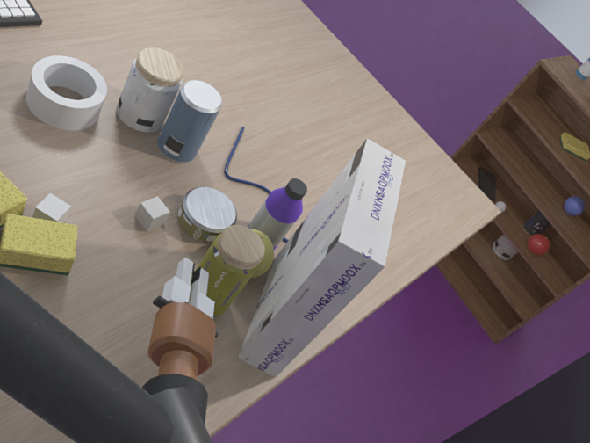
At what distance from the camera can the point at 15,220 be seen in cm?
82.7

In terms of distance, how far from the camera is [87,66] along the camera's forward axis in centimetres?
103.0

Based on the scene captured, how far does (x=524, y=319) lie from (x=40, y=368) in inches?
85.93

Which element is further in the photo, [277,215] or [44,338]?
[277,215]

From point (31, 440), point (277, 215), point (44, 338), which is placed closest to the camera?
point (44, 338)

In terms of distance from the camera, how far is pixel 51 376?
51.7cm

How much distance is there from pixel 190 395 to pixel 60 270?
0.298m

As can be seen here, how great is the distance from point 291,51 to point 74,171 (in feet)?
2.001

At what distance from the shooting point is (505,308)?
267.5 centimetres

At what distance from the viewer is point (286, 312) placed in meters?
0.807

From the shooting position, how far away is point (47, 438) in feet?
2.393

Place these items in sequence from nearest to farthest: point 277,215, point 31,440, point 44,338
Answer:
point 44,338
point 31,440
point 277,215

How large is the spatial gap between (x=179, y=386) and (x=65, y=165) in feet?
1.468

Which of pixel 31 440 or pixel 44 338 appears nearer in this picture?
pixel 44 338

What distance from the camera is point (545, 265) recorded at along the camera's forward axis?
2383 mm

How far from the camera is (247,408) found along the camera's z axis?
86.3cm

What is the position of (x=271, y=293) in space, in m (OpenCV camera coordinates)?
(-0.032, 0.097, 0.910)

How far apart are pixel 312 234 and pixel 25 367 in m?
0.424

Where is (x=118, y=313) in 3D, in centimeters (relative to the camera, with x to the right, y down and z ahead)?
(-22.6, 11.7, 85.7)

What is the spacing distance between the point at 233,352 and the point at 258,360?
0.119 feet

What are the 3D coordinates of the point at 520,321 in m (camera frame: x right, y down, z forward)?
(0.905, 0.400, 2.672)

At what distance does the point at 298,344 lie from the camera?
845mm
